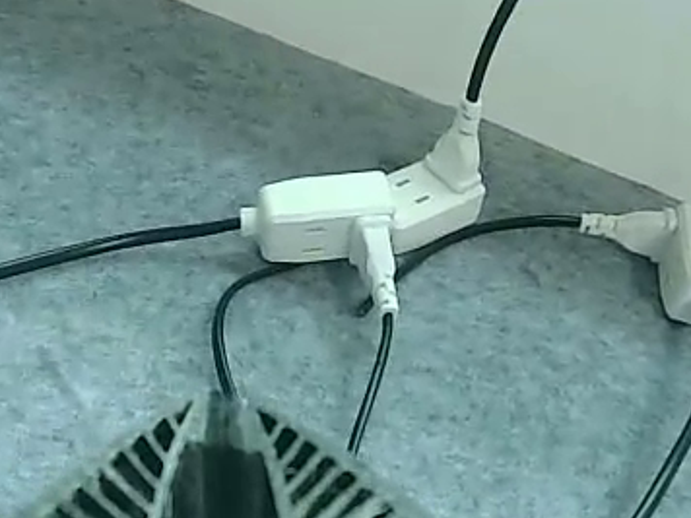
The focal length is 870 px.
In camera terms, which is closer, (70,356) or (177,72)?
(70,356)

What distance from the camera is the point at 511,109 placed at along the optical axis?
521mm

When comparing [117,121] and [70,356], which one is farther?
[117,121]

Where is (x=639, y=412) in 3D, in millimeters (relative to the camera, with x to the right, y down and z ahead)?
(130, 68, 398)

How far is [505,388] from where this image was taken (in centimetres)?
38.7

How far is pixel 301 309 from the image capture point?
0.392 metres

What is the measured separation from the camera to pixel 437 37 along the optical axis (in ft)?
1.663

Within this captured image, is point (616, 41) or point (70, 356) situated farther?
point (616, 41)

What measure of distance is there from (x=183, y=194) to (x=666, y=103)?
268mm

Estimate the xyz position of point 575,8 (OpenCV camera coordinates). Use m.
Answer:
(0.121, -0.133, 0.469)

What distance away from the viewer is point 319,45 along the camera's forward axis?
53.6cm

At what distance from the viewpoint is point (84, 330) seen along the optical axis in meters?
0.357

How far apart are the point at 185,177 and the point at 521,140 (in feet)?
0.658

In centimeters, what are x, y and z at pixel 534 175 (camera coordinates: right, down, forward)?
(10.5, -4.7, 49.4)

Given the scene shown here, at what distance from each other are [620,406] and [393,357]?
10.4 cm

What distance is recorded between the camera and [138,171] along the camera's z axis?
1.389ft

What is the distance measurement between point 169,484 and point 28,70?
15.67 inches

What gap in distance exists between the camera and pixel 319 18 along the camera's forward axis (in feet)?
1.721

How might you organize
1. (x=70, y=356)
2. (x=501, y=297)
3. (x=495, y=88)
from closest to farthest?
1. (x=70, y=356)
2. (x=501, y=297)
3. (x=495, y=88)

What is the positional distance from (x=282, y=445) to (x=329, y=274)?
29.9 centimetres

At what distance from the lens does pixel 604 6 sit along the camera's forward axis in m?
0.463

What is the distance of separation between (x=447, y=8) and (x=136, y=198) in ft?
0.686

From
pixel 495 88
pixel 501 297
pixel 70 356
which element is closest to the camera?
pixel 70 356
